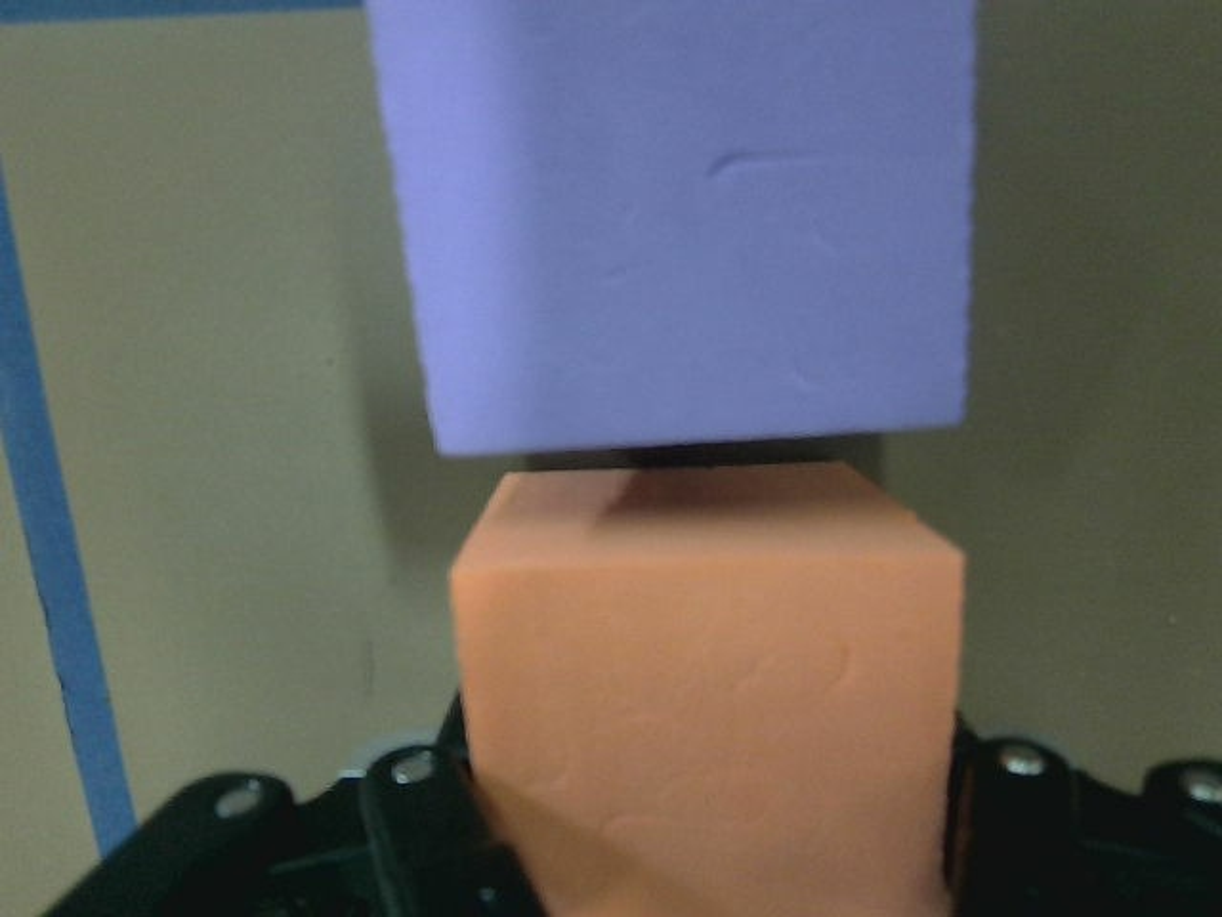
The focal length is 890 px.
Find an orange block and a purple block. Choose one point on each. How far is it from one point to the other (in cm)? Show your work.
Orange block: pixel (705, 686), depth ≈ 11.0 cm
Purple block: pixel (671, 211), depth ≈ 9.5 cm
Difference in the image plane ≈ 5.5 cm
Depth difference = 11.0 − 9.5 = 1.5 cm
Distance = √(difference in the image plane² + depth difference²) = √(5.5² + 1.5²) = 5.7 cm
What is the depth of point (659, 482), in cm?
14.6
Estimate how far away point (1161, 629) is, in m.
0.174
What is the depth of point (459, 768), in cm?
10.8
